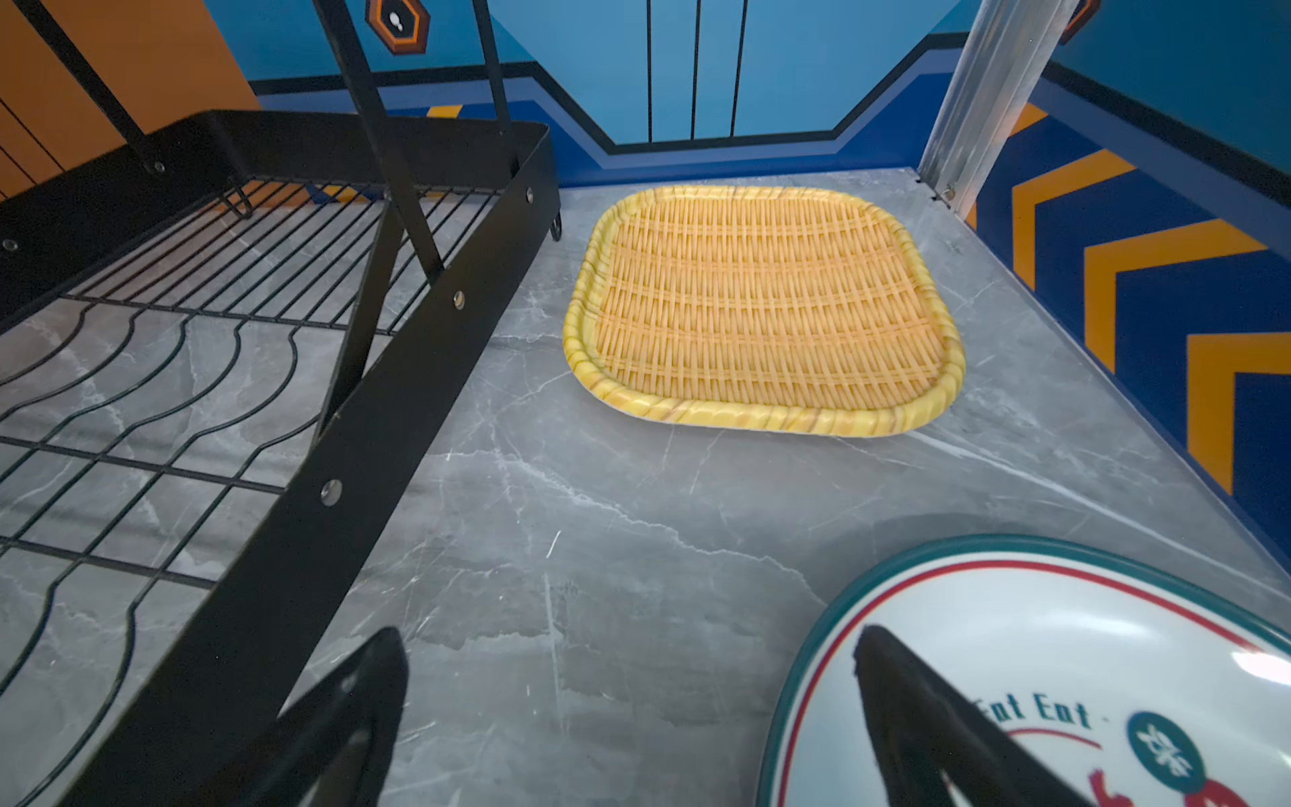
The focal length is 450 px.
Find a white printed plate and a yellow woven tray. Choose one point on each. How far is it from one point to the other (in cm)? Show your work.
White printed plate: pixel (1127, 674), depth ≈ 14.9 cm
Yellow woven tray: pixel (760, 309), depth ≈ 27.3 cm
Gap in the image plane ≈ 15.9 cm
Depth gap = 27.3 − 14.9 = 12.4 cm
Total distance = √(gap in the image plane² + depth gap²) = √(15.9² + 12.4²) = 20.2 cm
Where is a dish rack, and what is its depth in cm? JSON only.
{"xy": [311, 239], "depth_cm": 34.5}
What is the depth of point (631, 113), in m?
0.39
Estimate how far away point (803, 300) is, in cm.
27.2
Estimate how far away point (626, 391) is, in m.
0.21
